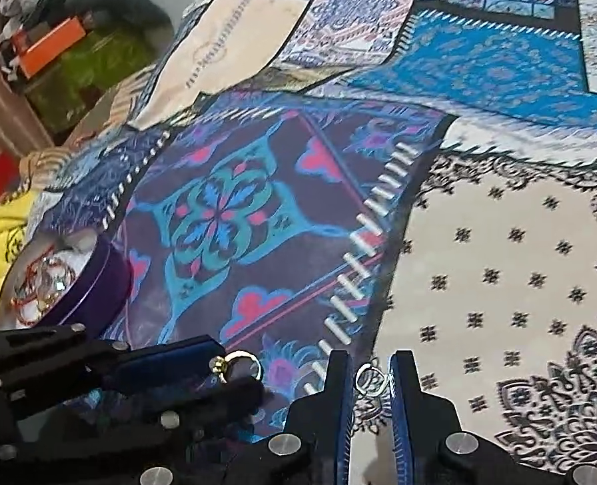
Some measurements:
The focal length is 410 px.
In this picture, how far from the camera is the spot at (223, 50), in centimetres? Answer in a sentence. The spot at (223, 50) sits about 55.3 centimeters away.
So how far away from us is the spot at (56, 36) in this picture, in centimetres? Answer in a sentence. The camera is 120.6 centimeters from the spot at (56, 36).
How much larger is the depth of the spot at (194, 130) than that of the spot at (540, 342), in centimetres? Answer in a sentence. Depth difference is 16.4 centimeters.
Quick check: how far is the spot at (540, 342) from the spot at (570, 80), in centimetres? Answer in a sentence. The distance is about 33.8 centimeters.
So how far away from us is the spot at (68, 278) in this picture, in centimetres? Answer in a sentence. It's roughly 22.3 centimeters from the lens.
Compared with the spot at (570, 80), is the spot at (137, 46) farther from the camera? Yes.
